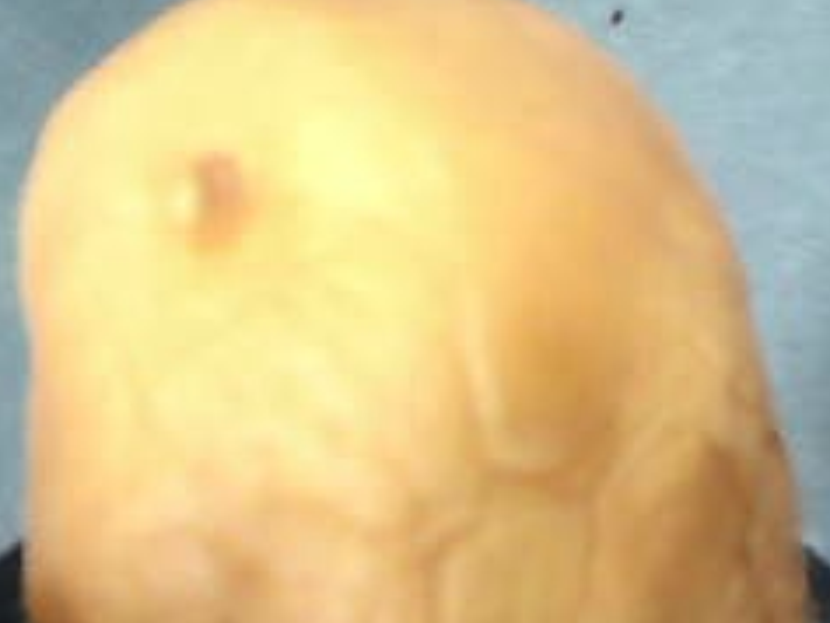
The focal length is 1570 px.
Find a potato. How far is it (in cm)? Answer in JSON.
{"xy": [422, 575], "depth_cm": 8.4}
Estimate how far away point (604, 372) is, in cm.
9.1
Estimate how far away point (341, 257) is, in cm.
8.9
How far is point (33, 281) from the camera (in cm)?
10.2
